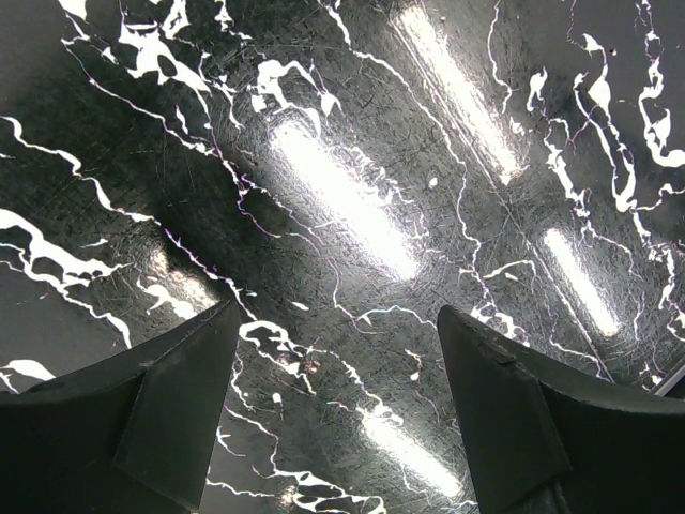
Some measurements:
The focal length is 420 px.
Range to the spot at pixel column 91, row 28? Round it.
17 centimetres
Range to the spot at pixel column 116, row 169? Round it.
19 centimetres
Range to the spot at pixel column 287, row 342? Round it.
24 centimetres
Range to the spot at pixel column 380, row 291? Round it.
25 centimetres
